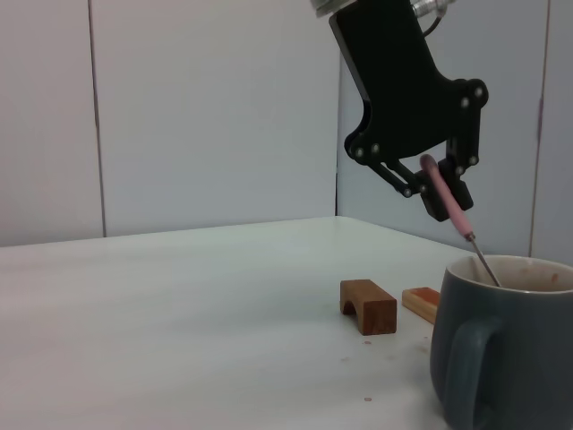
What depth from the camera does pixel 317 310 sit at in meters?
0.511

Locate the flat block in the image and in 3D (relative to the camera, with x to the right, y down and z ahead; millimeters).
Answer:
(421,304), at (116, 79, 489)

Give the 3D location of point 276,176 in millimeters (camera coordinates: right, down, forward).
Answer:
(-29, -69, 932)

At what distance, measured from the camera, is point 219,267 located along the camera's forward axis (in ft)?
2.162

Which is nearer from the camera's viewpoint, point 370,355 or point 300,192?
point 370,355

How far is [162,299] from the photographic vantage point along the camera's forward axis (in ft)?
1.771

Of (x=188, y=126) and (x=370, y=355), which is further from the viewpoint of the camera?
(x=188, y=126)

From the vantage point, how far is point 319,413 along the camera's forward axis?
0.334 meters

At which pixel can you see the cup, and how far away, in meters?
(501, 344), 0.288 meters

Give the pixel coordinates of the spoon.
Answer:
(449, 204)

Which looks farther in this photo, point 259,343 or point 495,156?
point 495,156

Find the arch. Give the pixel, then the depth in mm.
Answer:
(367, 305), 444 mm

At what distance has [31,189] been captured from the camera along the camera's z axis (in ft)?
2.514

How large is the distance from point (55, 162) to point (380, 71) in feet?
1.974

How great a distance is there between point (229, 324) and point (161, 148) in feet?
1.434

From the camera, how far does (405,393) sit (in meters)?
0.358

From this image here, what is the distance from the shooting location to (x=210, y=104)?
854 mm

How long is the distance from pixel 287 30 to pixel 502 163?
41.2cm

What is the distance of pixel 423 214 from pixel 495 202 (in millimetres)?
136

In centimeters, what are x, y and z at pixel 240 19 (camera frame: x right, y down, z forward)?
(-8.1, -30.6, 84.9)

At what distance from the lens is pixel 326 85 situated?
940 mm
